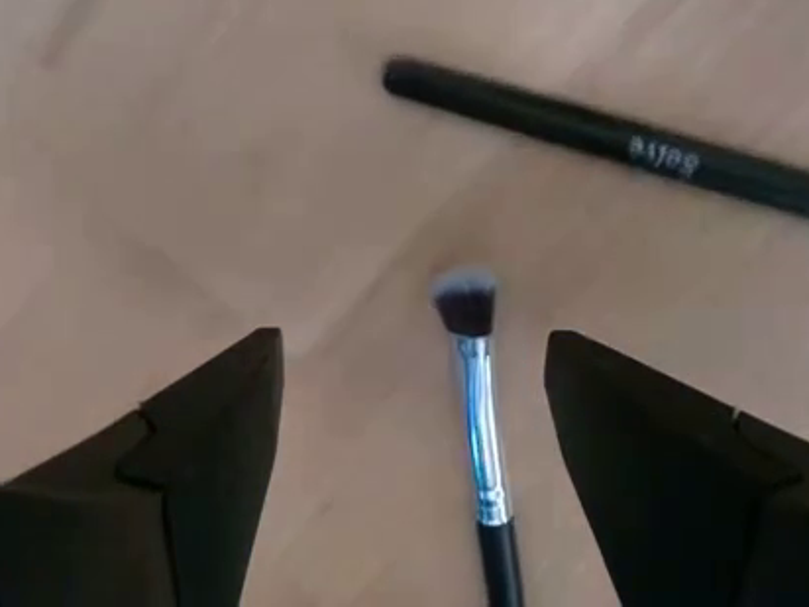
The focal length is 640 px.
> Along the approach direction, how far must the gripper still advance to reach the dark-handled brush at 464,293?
1.3 cm
